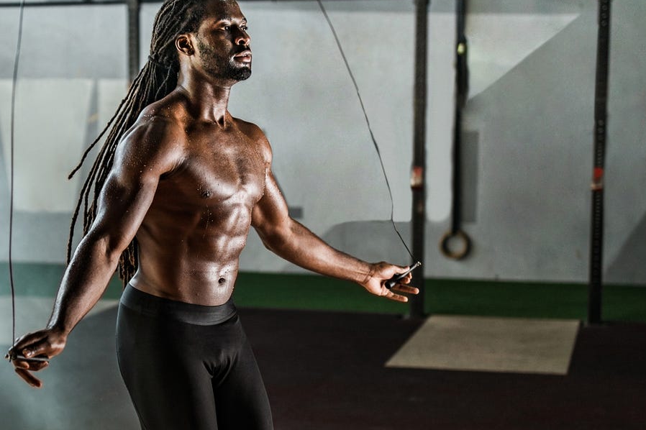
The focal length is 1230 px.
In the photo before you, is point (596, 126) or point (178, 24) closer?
point (178, 24)

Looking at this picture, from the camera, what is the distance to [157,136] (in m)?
2.41

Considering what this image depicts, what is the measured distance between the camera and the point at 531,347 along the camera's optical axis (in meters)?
6.74

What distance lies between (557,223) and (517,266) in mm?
421

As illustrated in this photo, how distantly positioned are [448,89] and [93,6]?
283 centimetres

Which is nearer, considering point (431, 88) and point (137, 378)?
point (137, 378)

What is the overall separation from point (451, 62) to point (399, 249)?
4.64 feet

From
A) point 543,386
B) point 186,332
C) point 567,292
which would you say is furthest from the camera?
point 567,292

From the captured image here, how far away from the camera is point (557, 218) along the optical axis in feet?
29.9

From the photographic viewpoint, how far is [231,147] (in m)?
2.52

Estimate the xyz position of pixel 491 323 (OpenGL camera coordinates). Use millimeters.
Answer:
(1004, -653, -7493)

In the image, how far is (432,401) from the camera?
5.54 metres

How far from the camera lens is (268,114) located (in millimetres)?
9367

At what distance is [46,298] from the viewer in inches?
321

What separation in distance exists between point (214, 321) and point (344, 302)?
5847 millimetres

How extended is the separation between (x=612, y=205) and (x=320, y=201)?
6.85 feet

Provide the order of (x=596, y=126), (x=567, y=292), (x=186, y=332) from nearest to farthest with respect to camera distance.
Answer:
(x=186, y=332), (x=596, y=126), (x=567, y=292)

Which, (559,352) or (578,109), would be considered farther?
(578,109)

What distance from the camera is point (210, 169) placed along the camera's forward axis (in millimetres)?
2457

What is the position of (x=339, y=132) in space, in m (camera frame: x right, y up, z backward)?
(0.12, 0.61, -9.27)

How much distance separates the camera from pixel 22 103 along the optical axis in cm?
978

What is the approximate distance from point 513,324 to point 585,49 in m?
2.46

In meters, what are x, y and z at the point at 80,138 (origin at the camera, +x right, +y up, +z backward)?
(-1.92, 0.61, -9.63)
